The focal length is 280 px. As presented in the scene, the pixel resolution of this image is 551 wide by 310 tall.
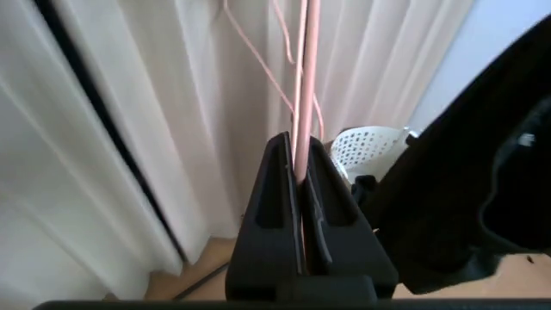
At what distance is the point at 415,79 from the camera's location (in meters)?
1.349

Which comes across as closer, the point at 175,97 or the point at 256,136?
the point at 175,97

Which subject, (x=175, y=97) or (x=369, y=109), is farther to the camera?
(x=369, y=109)

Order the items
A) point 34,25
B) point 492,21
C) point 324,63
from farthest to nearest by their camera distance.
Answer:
1. point 492,21
2. point 324,63
3. point 34,25

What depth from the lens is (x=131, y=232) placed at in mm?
929

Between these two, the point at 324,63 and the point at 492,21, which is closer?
the point at 324,63

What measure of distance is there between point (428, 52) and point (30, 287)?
5.455 ft

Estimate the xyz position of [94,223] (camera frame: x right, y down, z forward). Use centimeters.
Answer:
(-50.2, 19.5, 79.1)

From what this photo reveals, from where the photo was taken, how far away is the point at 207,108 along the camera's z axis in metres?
0.724

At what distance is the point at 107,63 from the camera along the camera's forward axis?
0.507 m

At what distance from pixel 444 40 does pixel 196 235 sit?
1.348 metres

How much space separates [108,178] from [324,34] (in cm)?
68.5

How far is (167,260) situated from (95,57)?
2.713 ft

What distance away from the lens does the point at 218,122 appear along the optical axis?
82.4 cm

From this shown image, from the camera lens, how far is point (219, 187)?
962mm

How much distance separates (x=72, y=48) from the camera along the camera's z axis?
462 millimetres

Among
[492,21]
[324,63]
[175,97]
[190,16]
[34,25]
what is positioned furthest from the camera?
[492,21]

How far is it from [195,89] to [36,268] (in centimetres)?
67.5

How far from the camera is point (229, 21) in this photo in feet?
2.127

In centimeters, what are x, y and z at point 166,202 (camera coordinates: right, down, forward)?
(-31.5, 14.4, 83.9)

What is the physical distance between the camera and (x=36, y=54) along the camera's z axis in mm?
441

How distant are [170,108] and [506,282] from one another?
1530 mm

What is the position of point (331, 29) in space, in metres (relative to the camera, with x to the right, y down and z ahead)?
(0.164, -0.350, 0.790)
